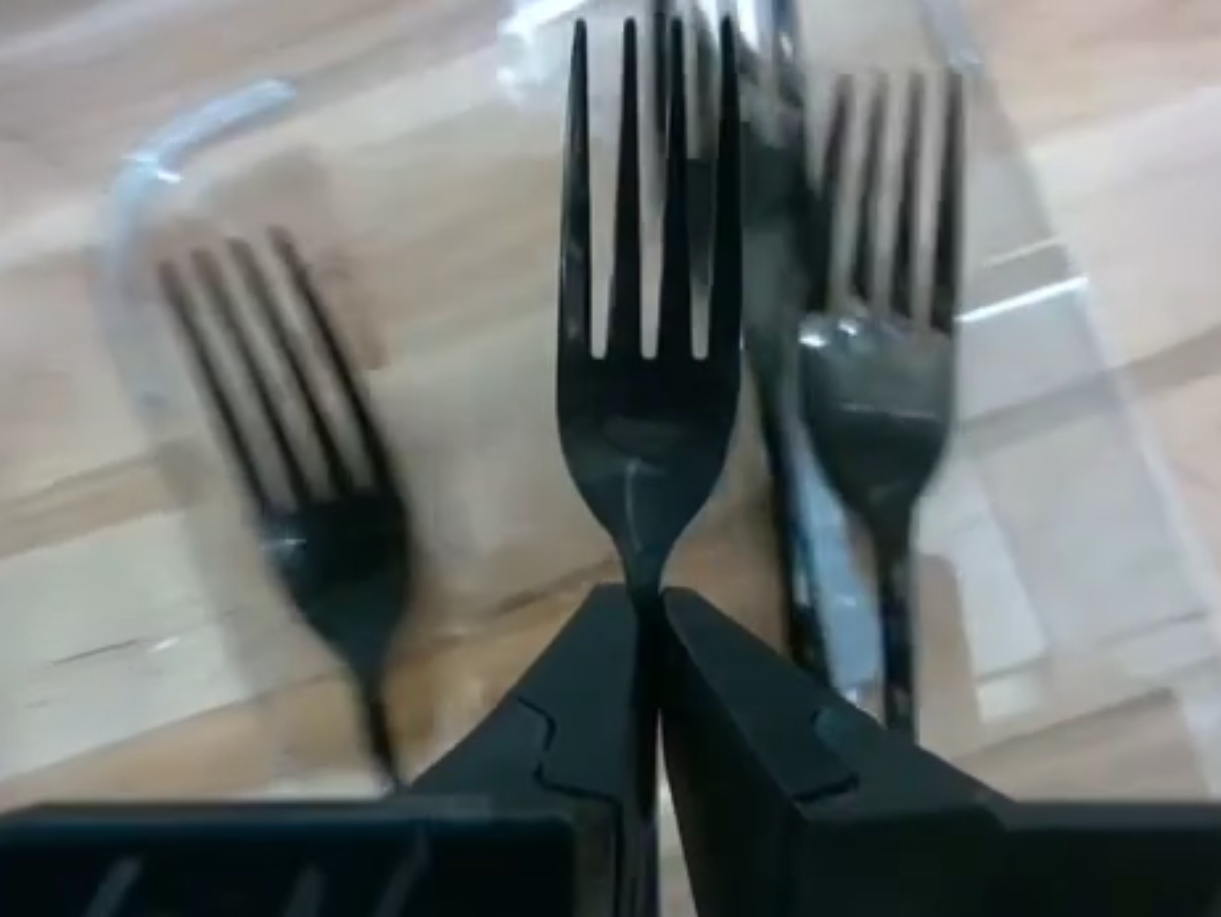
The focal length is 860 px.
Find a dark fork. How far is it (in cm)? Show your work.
Pixel: (334, 529)
Opposite edges: (257, 532), (395, 479)
Span in pixels = √((395 - 257)² + (532 - 479)²) = 148 px
Physical span ≈ 2.4 cm
Depth = focal length · physical span / span in pixels = 860 · 2.4 / 148 = 13.9 cm
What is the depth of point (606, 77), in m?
0.14
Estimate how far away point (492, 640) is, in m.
0.14
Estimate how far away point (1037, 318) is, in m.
0.14
